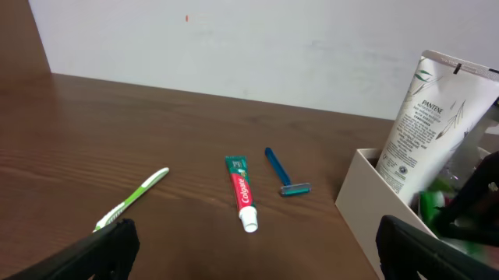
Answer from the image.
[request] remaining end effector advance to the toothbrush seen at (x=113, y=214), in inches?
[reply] 6.0 in in the pointing direction.
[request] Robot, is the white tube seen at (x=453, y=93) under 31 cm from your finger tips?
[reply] Yes
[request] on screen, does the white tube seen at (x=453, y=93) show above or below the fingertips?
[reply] In the photo, the white tube seen at (x=453, y=93) is above the fingertips.
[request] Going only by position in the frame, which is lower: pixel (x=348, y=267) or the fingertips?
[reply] In the frame, pixel (x=348, y=267) appears lower than the fingertips.
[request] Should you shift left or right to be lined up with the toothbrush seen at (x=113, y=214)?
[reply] Going by the photo, left.
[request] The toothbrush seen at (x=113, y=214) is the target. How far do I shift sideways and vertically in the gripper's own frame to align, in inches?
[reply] You'd move 6.2 in left and 5.2 in down.
